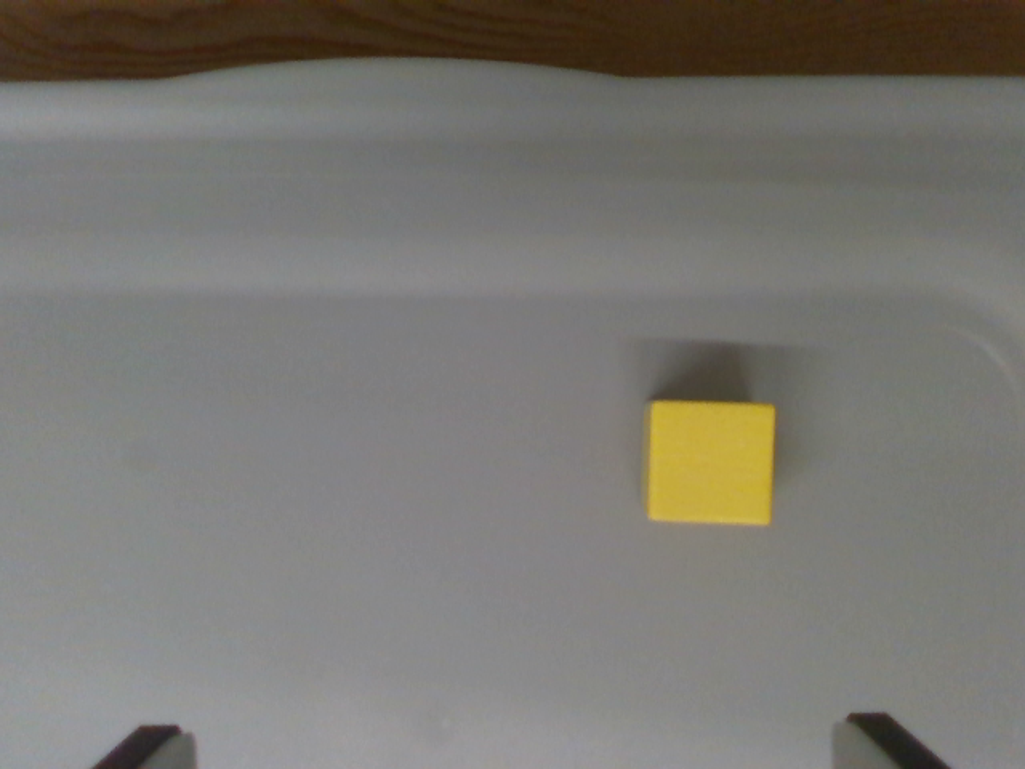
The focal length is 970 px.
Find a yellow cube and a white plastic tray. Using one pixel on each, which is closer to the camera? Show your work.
Yellow cube: pixel (710, 449), depth ≈ 35.6 cm
White plastic tray: pixel (346, 321), depth ≈ 40.0 cm
Compare the depths: 35.6 < 40.0
Closer: yellow cube
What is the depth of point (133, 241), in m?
0.400
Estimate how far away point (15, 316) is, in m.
0.406
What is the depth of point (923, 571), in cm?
39.4
